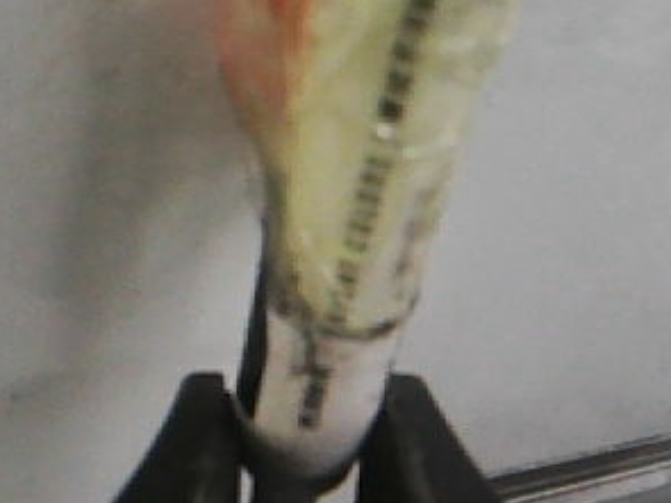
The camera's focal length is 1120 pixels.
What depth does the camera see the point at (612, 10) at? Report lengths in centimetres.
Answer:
About 12.5 cm.
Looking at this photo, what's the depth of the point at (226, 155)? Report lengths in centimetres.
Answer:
About 11.2 cm.
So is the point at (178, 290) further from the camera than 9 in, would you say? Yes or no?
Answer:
No.
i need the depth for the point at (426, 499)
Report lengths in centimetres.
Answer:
About 9.0 cm.
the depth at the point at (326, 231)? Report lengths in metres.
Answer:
About 0.086 m.
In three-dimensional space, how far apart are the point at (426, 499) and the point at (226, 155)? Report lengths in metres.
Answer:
About 0.040 m.
